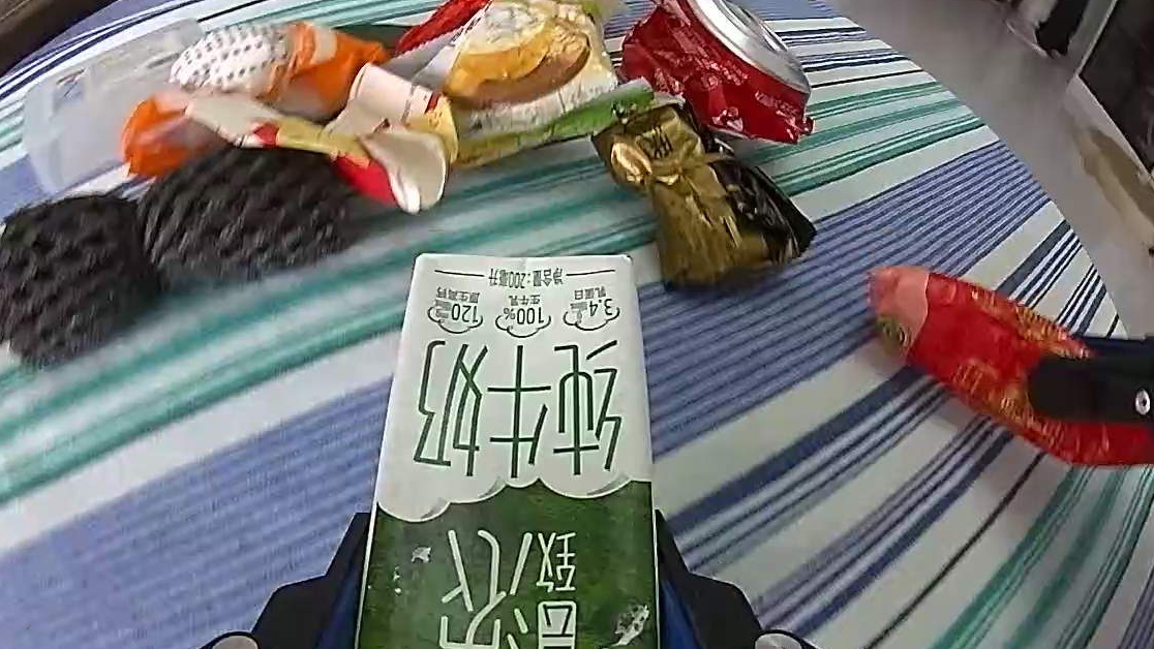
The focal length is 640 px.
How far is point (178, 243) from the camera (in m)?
0.16
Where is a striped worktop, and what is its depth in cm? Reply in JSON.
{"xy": [98, 515], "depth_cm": 14.0}
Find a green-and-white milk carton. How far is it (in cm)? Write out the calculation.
Pixel: (512, 515)
Opposite edges: (363, 565), (655, 568)
Span in the image = √((655 - 363)² + (568 - 565)²) = 292 px
Physical span ≈ 4.8 cm
Depth = focal length × physical span / span in the image = 640 × 4.8 / 292 = 10.5 cm
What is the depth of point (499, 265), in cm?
13.7
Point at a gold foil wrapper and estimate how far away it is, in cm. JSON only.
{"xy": [708, 194], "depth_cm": 19.2}
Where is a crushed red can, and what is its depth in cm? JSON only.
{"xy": [729, 60], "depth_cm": 20.0}
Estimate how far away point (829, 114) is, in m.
0.28
